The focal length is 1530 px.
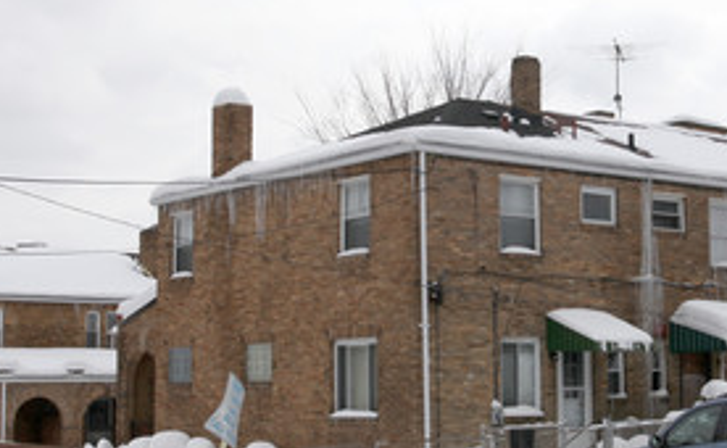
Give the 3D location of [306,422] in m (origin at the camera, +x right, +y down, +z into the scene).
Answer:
(-1.09, 3.86, 30.02)

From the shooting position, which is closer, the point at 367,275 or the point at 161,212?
the point at 367,275

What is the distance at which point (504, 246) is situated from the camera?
94.2ft

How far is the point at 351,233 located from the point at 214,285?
15.5 ft

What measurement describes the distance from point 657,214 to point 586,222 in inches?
85.7

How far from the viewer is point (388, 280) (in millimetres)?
28242

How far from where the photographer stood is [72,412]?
4954 centimetres

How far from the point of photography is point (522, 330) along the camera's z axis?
28557mm

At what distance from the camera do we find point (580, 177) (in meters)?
30.0

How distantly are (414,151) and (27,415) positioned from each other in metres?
27.0

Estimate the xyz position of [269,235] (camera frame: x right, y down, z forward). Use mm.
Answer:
(-1885, 241, 31474)

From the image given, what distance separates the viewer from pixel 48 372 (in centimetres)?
4893

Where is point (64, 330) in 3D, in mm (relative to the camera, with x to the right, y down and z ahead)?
(-10248, 3675, 53988)

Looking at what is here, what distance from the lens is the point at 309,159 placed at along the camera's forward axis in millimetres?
30393

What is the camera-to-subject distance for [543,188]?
29.4 metres

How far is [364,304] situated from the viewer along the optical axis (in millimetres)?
28799

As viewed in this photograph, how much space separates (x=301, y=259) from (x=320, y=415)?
3099mm

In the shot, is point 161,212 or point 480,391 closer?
point 480,391

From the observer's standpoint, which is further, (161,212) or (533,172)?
(161,212)

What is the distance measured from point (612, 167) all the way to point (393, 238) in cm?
503

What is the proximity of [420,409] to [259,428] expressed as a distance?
509cm
